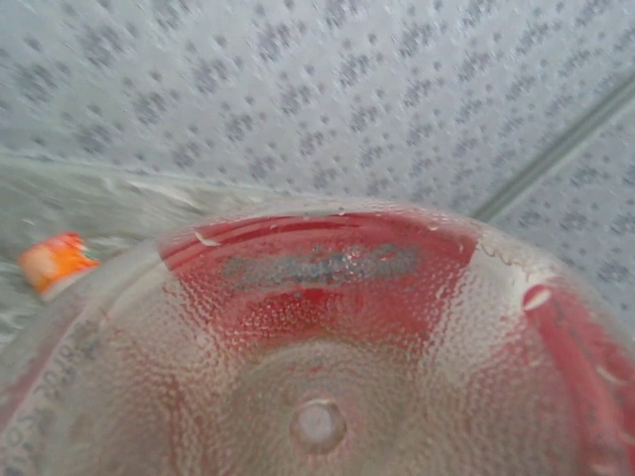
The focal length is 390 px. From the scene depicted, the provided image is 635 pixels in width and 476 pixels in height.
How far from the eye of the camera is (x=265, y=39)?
45.1 centimetres

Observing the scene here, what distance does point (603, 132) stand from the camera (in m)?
0.701

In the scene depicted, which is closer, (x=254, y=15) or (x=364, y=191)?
(x=254, y=15)

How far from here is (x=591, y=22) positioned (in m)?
0.555

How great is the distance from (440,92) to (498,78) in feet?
0.319

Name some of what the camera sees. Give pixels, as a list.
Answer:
- red-labelled bottle (327,288)

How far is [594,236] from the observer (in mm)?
703

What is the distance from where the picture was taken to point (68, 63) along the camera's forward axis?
1.365 ft

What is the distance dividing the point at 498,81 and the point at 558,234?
343mm

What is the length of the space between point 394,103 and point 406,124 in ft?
0.172

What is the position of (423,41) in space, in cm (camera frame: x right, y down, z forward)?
(13.2, -25.9, 50.7)

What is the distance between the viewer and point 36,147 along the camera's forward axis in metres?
0.483

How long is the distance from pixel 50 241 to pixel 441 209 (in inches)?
28.17

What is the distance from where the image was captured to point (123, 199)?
19.76 inches

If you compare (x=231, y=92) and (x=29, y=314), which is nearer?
(x=29, y=314)

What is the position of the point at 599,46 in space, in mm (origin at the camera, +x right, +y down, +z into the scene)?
(428, -297, 594)

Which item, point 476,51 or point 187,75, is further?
point 476,51

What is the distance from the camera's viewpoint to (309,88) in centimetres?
52.0
